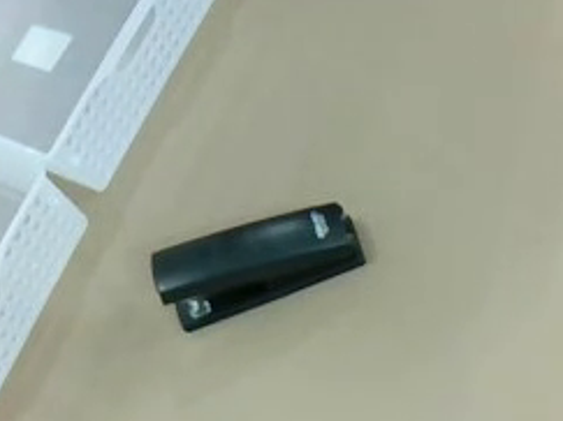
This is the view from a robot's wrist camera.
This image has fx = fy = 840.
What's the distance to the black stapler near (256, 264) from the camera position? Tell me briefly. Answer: Roughly 46.3 centimeters from the viewpoint.
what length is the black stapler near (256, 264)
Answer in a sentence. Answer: It's about 11.5 centimeters long.
